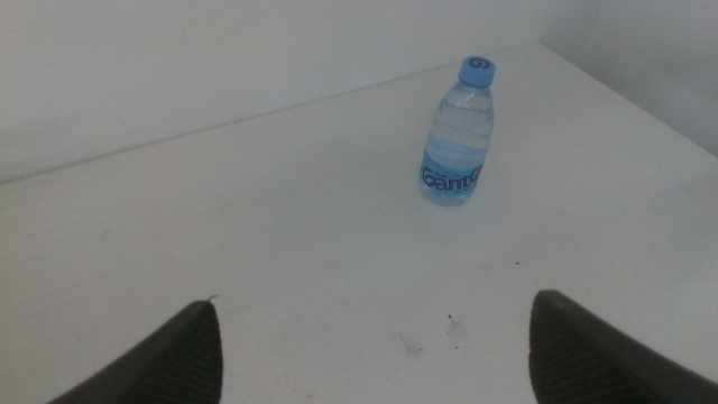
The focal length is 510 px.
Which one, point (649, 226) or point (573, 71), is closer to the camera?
point (649, 226)

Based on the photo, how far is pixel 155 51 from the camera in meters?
0.532

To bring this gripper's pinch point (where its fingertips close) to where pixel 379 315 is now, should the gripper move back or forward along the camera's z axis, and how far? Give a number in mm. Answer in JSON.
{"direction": "forward", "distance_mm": 344}

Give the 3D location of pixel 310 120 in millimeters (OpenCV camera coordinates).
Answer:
(-70, -109, 659)

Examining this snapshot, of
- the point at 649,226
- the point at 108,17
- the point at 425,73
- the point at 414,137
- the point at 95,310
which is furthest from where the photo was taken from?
the point at 425,73

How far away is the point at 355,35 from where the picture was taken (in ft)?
2.145

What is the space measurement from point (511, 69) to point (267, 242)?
1.621 feet

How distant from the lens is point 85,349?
1.380ft

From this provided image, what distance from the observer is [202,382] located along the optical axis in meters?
0.104

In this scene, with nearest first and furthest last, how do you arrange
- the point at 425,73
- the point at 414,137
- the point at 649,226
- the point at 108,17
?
1. the point at 108,17
2. the point at 649,226
3. the point at 414,137
4. the point at 425,73

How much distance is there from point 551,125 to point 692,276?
26.3 cm

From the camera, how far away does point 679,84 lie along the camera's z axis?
835 millimetres

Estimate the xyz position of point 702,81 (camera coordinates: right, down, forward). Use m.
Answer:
(0.531, -0.194, 0.799)

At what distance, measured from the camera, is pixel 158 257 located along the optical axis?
491mm

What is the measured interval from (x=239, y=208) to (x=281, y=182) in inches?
2.30

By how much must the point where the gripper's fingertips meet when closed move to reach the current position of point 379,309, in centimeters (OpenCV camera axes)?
(1.0, 6.8, 34.9)

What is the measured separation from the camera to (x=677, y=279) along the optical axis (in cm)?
51.7

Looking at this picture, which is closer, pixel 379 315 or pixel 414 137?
pixel 379 315

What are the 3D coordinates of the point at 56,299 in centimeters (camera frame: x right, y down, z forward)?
(-27.2, 8.4, 45.1)

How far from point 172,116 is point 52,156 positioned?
0.132m

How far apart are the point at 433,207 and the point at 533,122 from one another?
229mm

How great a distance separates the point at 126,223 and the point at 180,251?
0.230 ft

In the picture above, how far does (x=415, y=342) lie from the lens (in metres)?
0.446

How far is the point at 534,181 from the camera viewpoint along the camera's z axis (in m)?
0.609

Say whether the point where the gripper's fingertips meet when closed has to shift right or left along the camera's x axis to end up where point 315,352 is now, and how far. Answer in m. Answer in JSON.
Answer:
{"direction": "left", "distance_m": 0.045}

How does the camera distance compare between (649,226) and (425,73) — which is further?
(425,73)

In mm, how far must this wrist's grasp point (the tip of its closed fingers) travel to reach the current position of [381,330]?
344
